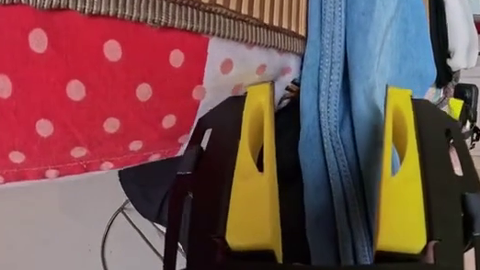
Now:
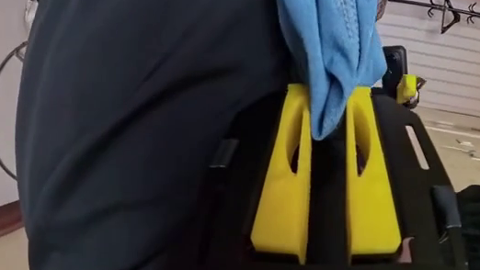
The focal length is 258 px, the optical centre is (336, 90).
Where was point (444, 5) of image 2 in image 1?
out of view
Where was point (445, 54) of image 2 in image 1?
out of view
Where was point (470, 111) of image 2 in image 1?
out of view
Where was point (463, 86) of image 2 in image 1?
out of view
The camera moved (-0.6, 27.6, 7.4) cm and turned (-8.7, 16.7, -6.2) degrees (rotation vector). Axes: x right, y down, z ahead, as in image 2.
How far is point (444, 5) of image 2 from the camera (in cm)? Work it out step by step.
In image 1: out of view, so can't triangulate
Depth ≈ 240.8 cm
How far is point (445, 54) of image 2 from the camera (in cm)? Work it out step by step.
In image 1: out of view, so can't triangulate
Depth ≈ 271.9 cm
